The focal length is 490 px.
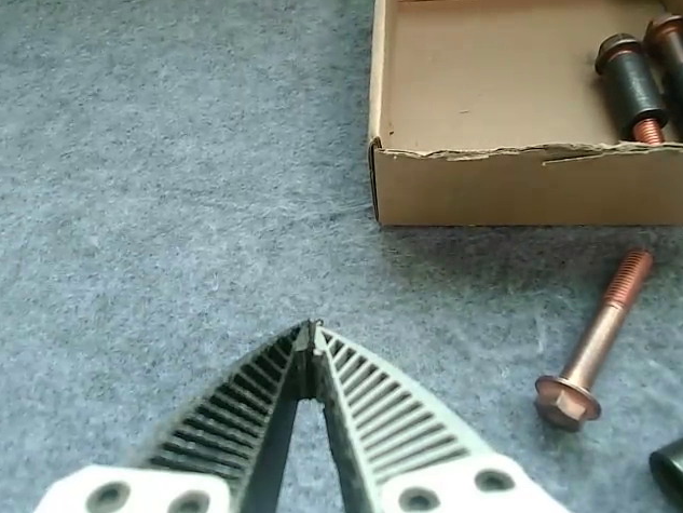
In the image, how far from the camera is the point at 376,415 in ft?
0.310

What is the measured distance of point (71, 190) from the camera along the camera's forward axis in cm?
23.7

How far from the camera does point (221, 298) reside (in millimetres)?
198

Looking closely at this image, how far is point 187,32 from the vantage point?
28.5cm

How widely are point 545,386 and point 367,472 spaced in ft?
0.317

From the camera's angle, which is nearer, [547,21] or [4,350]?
[4,350]

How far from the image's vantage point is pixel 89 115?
0.858 feet

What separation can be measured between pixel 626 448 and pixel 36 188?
27.2cm

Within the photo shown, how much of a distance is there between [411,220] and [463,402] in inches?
2.86

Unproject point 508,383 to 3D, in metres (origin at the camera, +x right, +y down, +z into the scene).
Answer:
(0.057, 0.044, 0.168)

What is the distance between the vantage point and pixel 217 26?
0.284 meters

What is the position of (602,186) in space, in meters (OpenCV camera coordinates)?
(0.090, -0.024, 0.168)

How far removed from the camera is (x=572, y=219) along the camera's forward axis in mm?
189

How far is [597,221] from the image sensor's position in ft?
0.623

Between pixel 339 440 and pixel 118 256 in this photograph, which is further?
pixel 118 256

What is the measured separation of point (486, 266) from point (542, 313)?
0.088ft

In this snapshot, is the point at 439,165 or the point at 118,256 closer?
the point at 439,165
